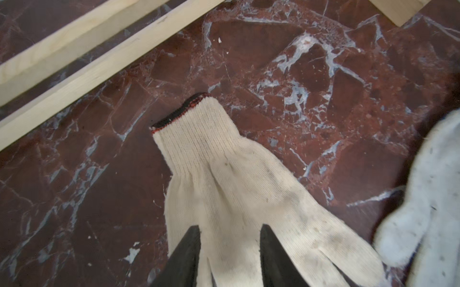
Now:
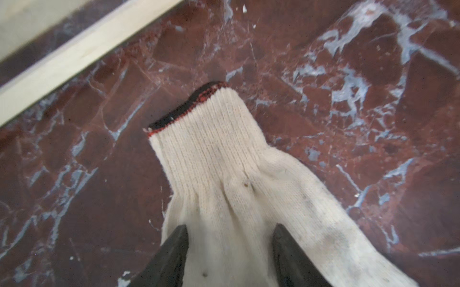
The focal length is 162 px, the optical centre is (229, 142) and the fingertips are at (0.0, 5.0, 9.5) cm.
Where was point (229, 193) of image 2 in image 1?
[214, 170]
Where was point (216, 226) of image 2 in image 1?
[206, 193]
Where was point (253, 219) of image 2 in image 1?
[232, 187]
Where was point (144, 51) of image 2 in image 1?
[144, 72]
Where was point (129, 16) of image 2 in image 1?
[133, 47]
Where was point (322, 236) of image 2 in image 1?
[282, 198]
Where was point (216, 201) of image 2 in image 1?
[205, 177]
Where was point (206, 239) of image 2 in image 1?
[199, 204]
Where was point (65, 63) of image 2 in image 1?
[83, 82]
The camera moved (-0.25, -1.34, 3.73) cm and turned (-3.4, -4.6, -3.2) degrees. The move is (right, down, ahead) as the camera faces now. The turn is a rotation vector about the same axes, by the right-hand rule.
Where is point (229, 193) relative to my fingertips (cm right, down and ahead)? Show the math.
Same point in image 1: (214, 170)
Lens distortion: small
Corrected for the turn = (214, 170) rotated by (3.4, 4.6, 3.2) degrees = (226, 160)
Parallax in y = 160 - 193 = -33 px
Pixels from centre = 160 - 142 = 18 px
Depth = (focal length × move down - pixels from centre × move ahead) / parallax = (162 × (-1.34) - 18 × 3.73) / (-33) = (-217.08 - 67.14) / (-33) = -284.22 / (-33) = 8.6 cm
Right of the camera ≈ 0.0 cm
Down from the camera ≈ 2.5 cm
Offset = (right, down, depth) - fingertips = (0.0, 2.5, 8.6) - (0.0, 5.0, 9.5) = (0.0, -2.5, -0.9) cm
Between the fingers? no
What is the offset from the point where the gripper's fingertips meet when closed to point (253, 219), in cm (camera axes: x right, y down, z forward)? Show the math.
Same point in image 1: (232, 187)
Lens distortion: small
Corrected for the turn = (232, 187) rotated by (3.4, 4.6, 3.2) degrees = (243, 177)
Parallax in y = 177 - 219 = -42 px
Pixels from centre = 177 - 142 = 35 px
Depth = (focal length × move down - pixels from centre × move ahead) / parallax = (162 × (-1.34) - 35 × 3.73) / (-42) = (-217.08 - 130.55) / (-42) = -347.63 / (-42) = 8.3 cm
Right of the camera ≈ 1.3 cm
Down from the camera ≈ 3.7 cm
Offset = (right, down, depth) - fingertips = (1.3, 3.7, 8.3) - (0.0, 5.0, 9.5) = (1.3, -1.3, -1.2) cm
Between the fingers? maybe
